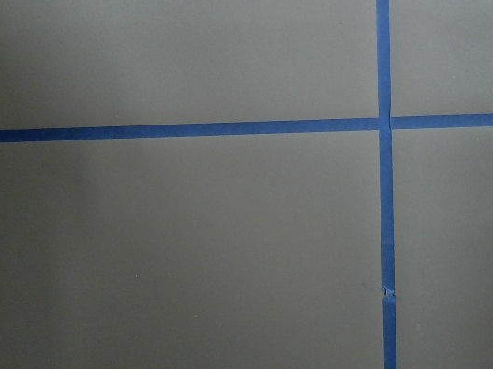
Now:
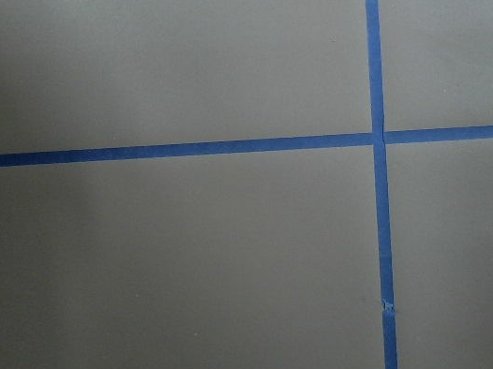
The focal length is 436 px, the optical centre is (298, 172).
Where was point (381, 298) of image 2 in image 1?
[382, 284]
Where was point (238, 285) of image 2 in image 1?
[239, 268]
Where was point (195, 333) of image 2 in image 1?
[194, 315]
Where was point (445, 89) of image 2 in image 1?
[454, 75]
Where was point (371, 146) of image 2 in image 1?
[377, 131]
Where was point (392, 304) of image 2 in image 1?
[393, 291]
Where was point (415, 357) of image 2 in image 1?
[414, 343]
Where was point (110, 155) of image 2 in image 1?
[111, 134]
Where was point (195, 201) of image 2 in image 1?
[197, 183]
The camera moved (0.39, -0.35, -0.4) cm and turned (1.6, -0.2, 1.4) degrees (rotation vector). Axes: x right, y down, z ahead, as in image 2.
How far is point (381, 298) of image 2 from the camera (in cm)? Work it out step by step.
In image 1: (382, 284)
Lens distortion: small
With the camera's turn undone = (382, 284) rotated by (-1.6, 0.2, -1.4) degrees = (387, 295)
Shift in x = 387 - 381 = 6 px, too small to triangulate
Estimated depth ≈ 34.5 cm
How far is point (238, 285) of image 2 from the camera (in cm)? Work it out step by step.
In image 1: (239, 268)
Lens distortion: small
With the camera's turn undone = (239, 268) rotated by (-1.6, 0.2, -1.4) degrees = (243, 282)
Shift in x = 243 - 238 = 5 px, too small to triangulate
Estimated depth ≈ 34.9 cm
